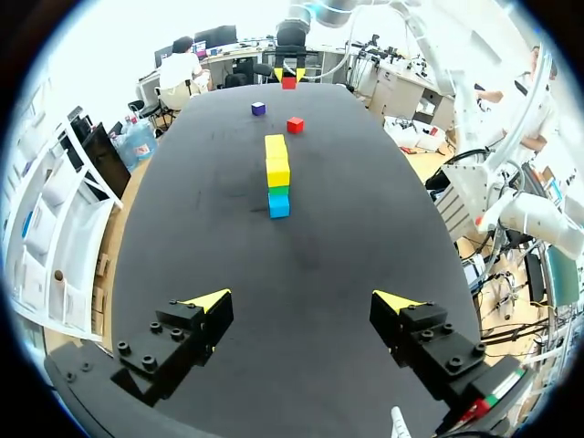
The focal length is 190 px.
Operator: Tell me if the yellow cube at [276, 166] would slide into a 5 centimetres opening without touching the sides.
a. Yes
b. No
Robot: a
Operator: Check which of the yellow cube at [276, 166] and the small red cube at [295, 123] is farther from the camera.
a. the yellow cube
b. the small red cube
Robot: b
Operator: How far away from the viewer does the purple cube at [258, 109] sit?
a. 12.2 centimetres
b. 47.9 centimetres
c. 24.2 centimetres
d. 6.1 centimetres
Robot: b
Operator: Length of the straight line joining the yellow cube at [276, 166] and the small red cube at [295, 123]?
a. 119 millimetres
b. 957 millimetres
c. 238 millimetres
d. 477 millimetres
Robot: c
